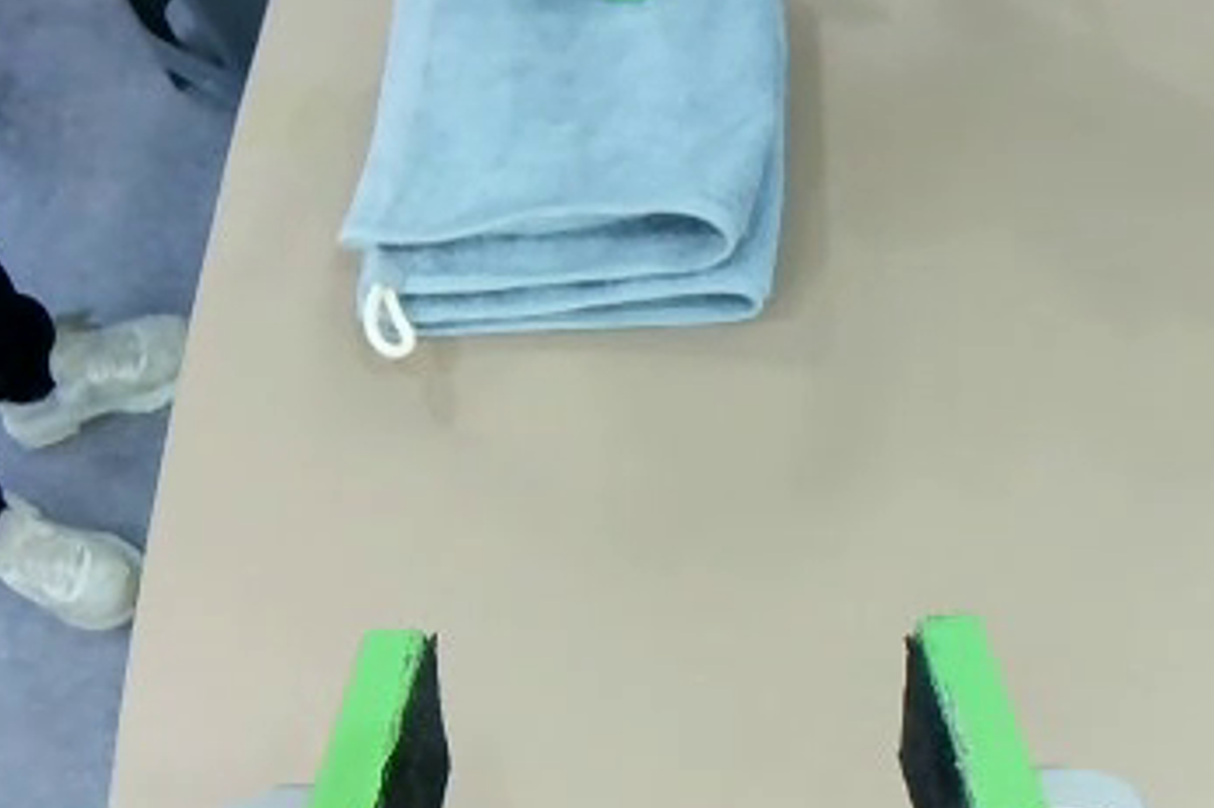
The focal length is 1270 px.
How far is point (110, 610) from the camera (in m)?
1.41
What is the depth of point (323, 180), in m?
0.55
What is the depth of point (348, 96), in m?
0.57
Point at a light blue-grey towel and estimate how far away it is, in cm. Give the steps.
Position in the image: (582, 148)
Endpoints: (367, 162), (783, 137)
Size in pixels = sqrt((783 - 367)**2 + (162 - 137)**2) = 417 px
Actual size ~ 17.7 cm
Distance from the camera = focal length * actual size / size in pixels = 1270 * 17.7 / 417 = 53.9 cm
